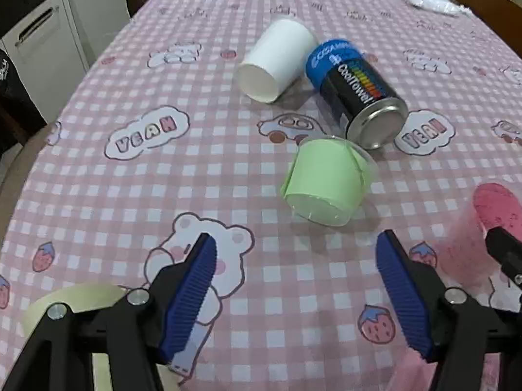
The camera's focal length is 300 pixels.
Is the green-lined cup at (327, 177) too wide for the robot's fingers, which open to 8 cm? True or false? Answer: false
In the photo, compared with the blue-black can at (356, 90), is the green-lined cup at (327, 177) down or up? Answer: down
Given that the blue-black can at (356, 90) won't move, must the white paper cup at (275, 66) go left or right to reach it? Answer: right
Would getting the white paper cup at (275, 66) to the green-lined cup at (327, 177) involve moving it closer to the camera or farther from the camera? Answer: closer
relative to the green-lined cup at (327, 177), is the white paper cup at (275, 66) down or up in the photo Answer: up
